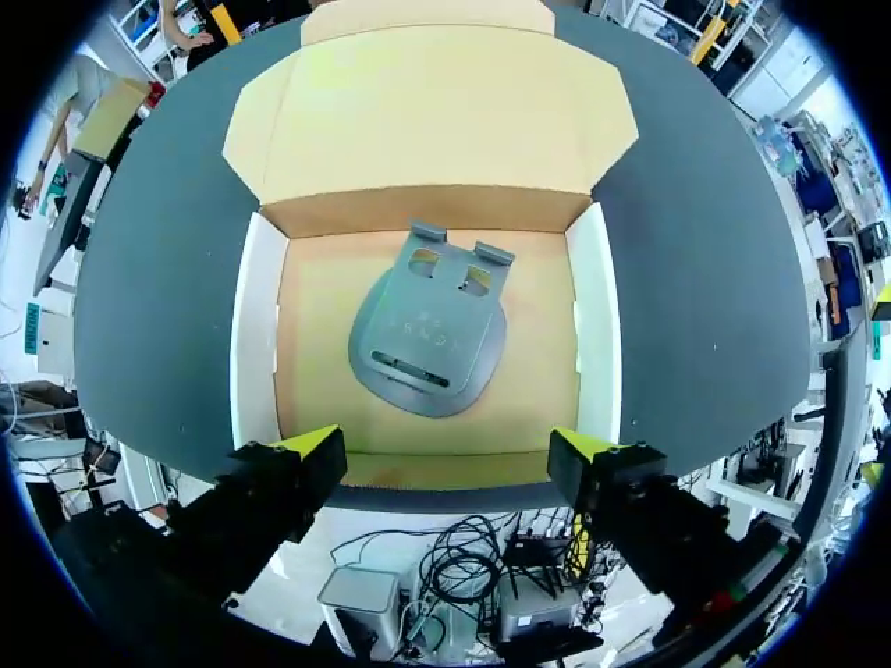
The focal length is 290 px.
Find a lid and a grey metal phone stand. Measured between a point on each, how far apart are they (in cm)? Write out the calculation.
Lid: at (433, 124), depth: about 13.1 cm
Grey metal phone stand: at (425, 334), depth: about 14.5 cm
Gap in the image plane: about 11.2 cm
Depth gap = 14.5 - 13.1 = 1.4 cm
Straight-line distance = sqrt(gap in the image plane^2 + depth gap^2) = sqrt(11.2^2 + 1.4^2) = 11.3 cm
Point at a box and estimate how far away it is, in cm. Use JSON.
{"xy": [254, 334], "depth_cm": 14.3}
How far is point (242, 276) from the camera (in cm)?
13.2
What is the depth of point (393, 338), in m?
0.145
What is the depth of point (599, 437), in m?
0.128
